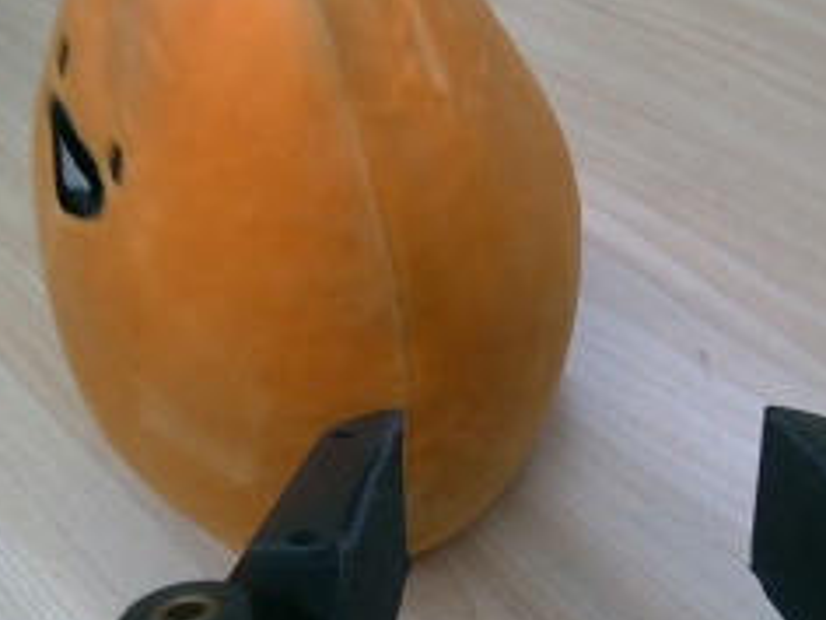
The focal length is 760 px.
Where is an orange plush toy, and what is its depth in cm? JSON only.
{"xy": [309, 201], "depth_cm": 9.4}
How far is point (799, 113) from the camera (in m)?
0.272
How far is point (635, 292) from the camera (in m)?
0.240
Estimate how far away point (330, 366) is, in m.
0.109
